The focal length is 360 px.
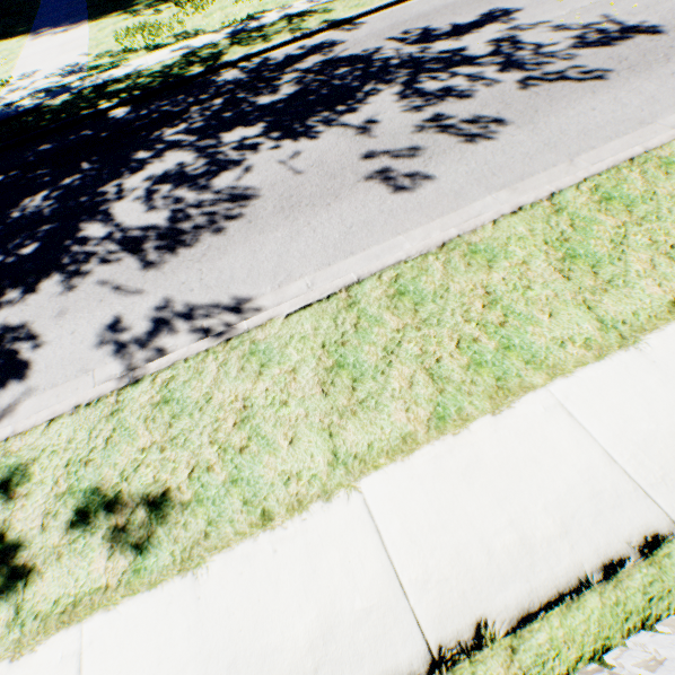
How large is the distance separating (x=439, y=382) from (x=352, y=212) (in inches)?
112

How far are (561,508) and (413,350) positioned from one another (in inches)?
63.9

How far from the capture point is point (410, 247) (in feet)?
14.0

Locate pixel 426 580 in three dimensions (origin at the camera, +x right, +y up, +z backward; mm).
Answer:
(591, -1627, -2478)

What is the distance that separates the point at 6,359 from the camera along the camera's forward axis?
14.8ft

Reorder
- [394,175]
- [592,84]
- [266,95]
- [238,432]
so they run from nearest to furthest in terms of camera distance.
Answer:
[238,432], [394,175], [592,84], [266,95]

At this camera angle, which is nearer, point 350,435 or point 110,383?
point 350,435

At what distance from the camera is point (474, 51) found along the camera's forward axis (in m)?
7.26

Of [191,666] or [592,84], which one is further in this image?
[592,84]

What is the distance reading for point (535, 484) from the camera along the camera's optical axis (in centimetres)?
269

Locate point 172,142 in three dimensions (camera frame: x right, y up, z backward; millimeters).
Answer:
(-3412, 4018, -7267)

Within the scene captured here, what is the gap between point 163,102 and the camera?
8.72 meters

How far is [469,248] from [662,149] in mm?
2878

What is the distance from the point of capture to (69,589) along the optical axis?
9.17 feet

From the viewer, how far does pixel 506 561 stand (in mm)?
2467

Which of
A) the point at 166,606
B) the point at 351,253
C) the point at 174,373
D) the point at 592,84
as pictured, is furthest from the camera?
the point at 592,84

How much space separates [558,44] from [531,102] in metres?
2.26

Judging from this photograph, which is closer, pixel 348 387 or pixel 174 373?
pixel 348 387

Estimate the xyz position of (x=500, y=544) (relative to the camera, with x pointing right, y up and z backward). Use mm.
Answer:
(1109, -1408, -2524)

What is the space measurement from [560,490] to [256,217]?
4.82m

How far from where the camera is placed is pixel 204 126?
743 cm

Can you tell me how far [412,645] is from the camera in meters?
2.31

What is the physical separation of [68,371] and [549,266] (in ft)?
18.1
